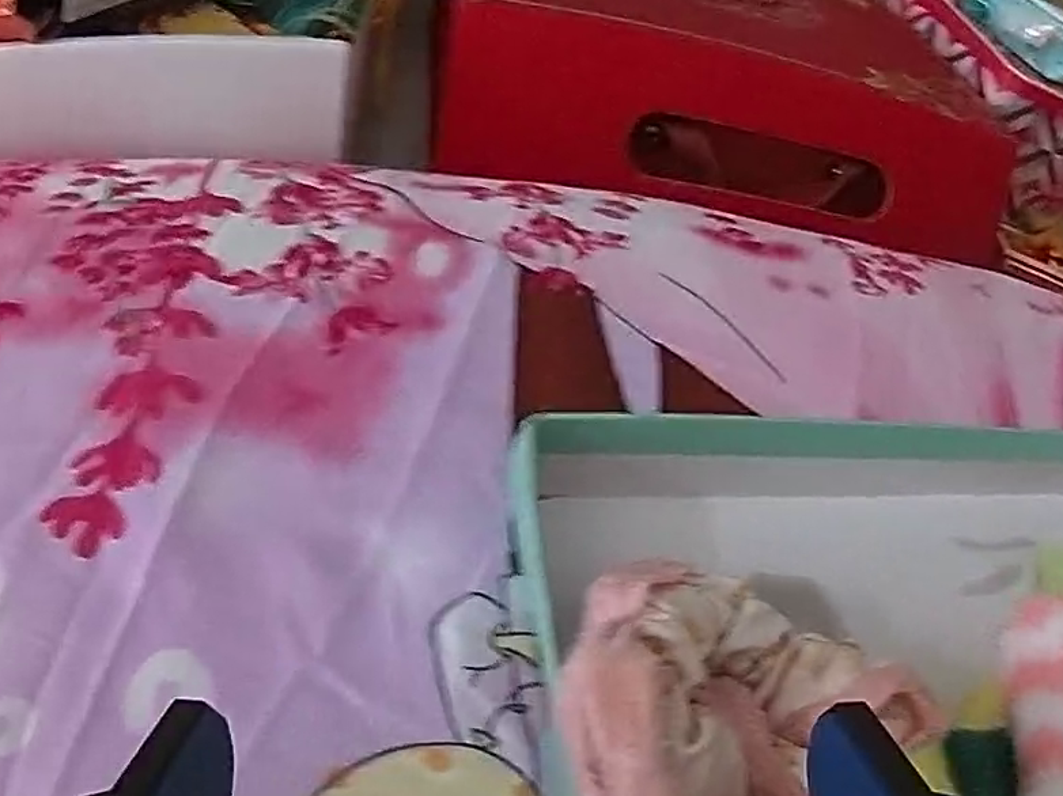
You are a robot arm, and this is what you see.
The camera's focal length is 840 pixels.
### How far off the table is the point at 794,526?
Its height is 0.0 cm.

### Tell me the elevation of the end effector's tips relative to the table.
I'd estimate 5.2 cm.

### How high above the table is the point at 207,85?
Its height is 1.8 cm.

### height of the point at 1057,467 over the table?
Its height is 1.9 cm.

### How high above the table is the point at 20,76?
It's 2.4 cm up.

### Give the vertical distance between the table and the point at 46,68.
Its height is 2.7 cm.

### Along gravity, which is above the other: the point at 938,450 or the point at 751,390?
It's the point at 938,450.

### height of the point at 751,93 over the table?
Its height is 1.9 cm.

